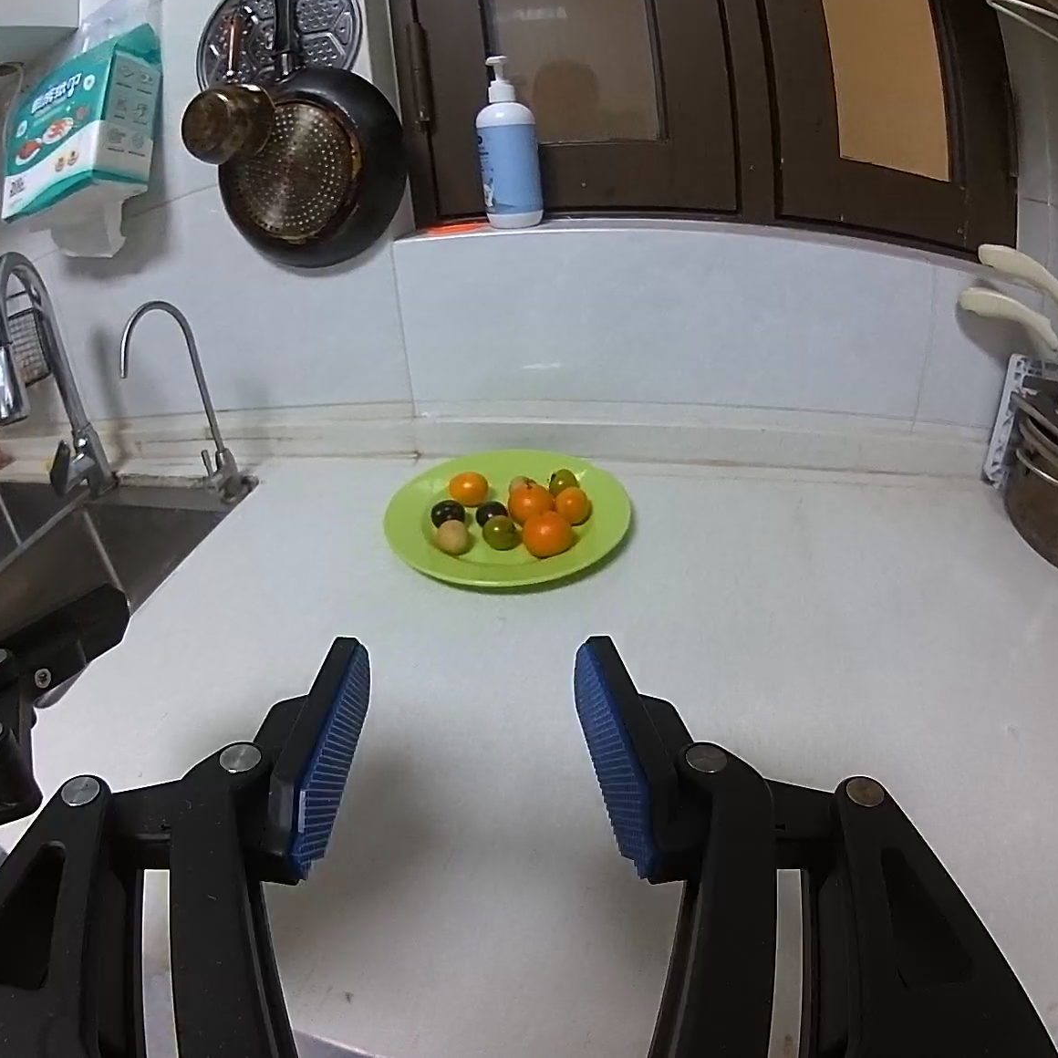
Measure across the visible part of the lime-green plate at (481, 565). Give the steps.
Actual size ~ 21.7 cm
Edge pixels: (384, 518), (630, 518)
Apparent size = 630 - 384 = 246 px
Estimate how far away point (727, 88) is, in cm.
42.1
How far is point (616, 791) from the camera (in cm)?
8.2
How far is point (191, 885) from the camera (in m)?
0.049
